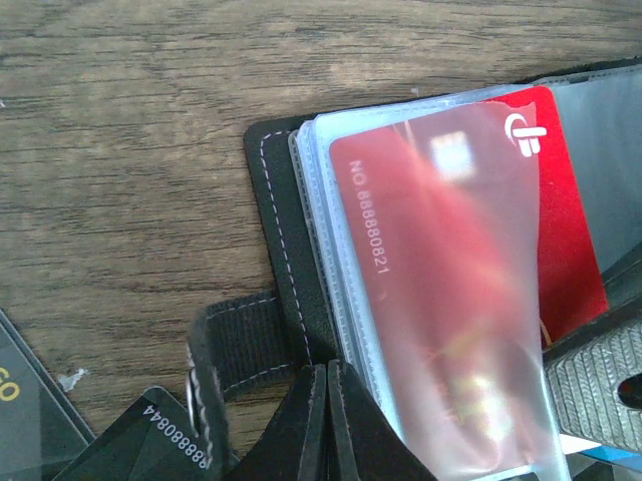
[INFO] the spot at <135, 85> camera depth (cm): 10
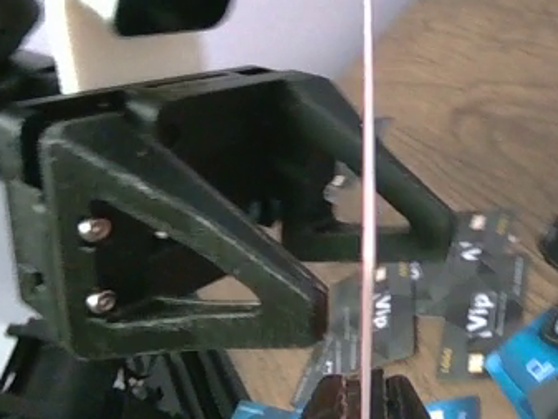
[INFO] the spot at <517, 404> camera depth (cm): 35
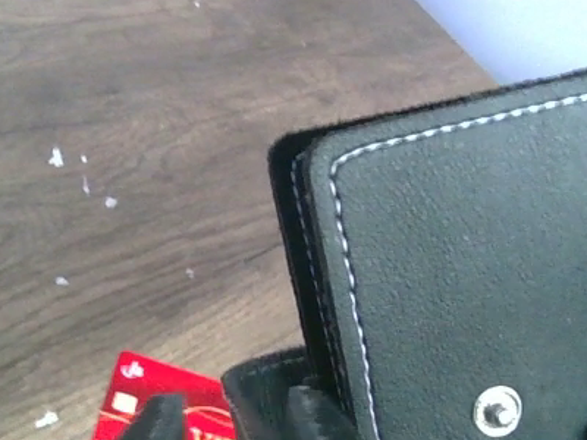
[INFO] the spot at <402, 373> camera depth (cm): 9
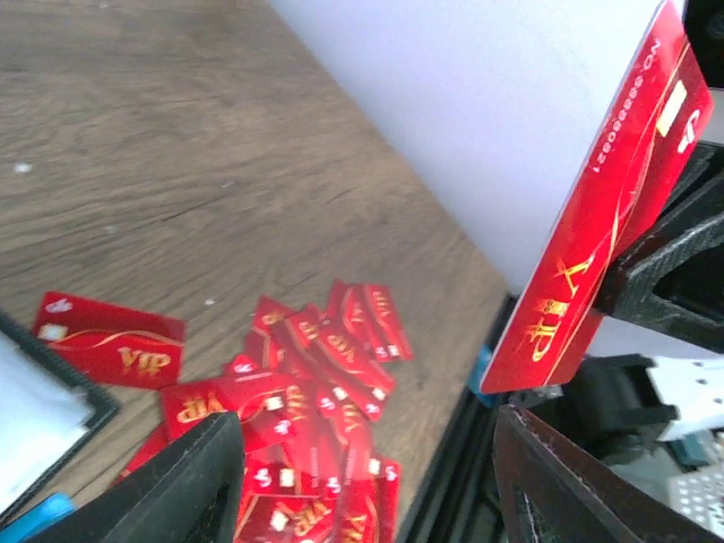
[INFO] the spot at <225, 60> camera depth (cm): 52
